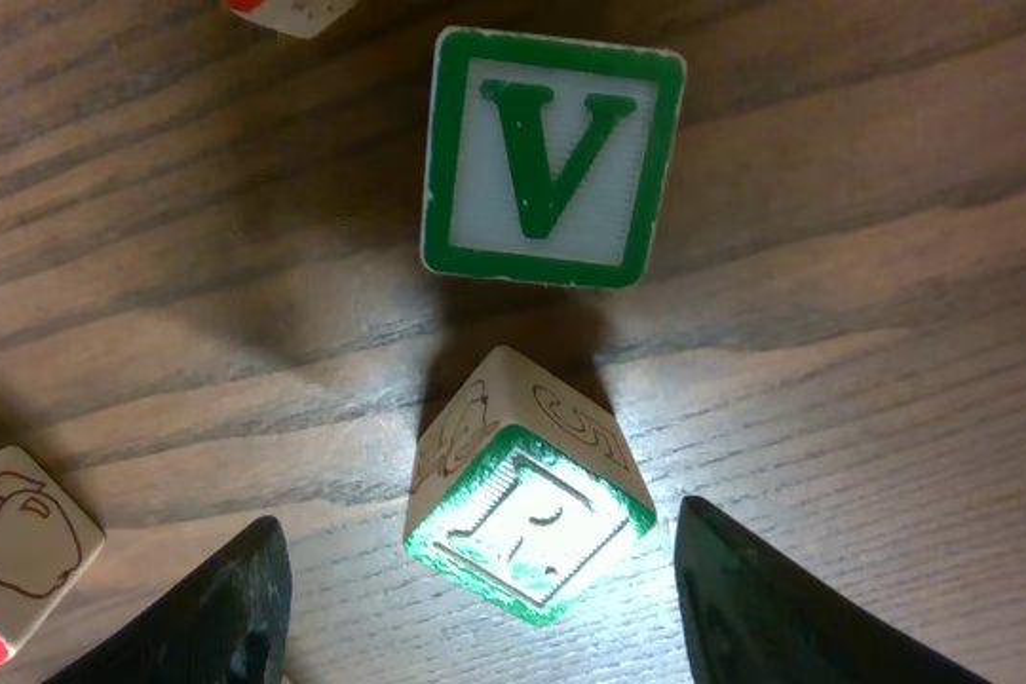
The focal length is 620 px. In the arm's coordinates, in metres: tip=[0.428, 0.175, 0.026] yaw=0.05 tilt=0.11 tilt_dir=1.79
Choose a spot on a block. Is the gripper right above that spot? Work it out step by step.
Block: pixel (555, 107)
Spot straight below the gripper: (466, 555)
Offset right in the picture: about 0.010 m
Offset up in the picture: about 0.066 m
Picture right, in the arm's axes = (cos(yaw), sin(yaw)) = (cos(0.05), sin(0.05)) = (0.999, 0.050)
Picture up, in the arm's axes = (-sin(yaw), cos(yaw)) = (-0.050, 0.999)
Move = offset right * picture right + offset up * picture up = 0.010 * (0.999, 0.050) + 0.066 * (-0.050, 0.999) = (0.007, 0.066) m
New position = tip + move = (0.428, 0.175) + (0.007, 0.066) = (0.435, 0.241) m
Distance to move = sqrt(0.007^2 + 0.066^2) = 0.066 m
Lined up (within 0.02 m)? 0.066 >= 0.02, so no
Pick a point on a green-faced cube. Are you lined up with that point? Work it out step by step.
Green-faced cube: pixel (531, 500)
Spot straight below the gripper: (466, 555)
Offset right in the picture: about 0.009 m
Offset up in the picture: about 0.010 m
Picture right, in the arm's axes = (cos(yaw), sin(yaw)) = (cos(0.05), sin(0.05)) = (0.999, 0.050)
Picture up, in the arm's axes = (-sin(yaw), cos(yaw)) = (-0.050, 0.999)
Move = offset right * picture right + offset up * picture up = 0.009 * (0.999, 0.050) + 0.010 * (-0.050, 0.999) = (0.008, 0.010) m
New position = tip + move = (0.428, 0.175) + (0.008, 0.010) = (0.436, 0.185) m
Distance to move = sqrt(0.008^2 + 0.010^2) = 0.013 m
Lined up (within 0.02 m)? 0.013 < 0.02, so yes
